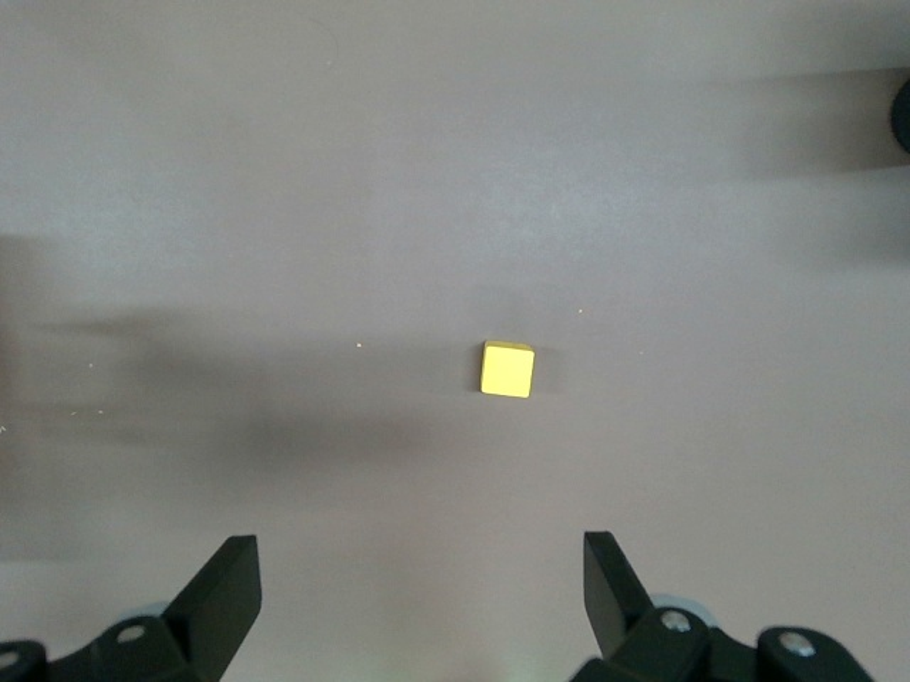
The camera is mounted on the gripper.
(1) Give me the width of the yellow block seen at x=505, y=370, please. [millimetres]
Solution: Approximately 56 millimetres.
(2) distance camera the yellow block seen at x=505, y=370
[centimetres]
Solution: About 56.9 centimetres from the camera.
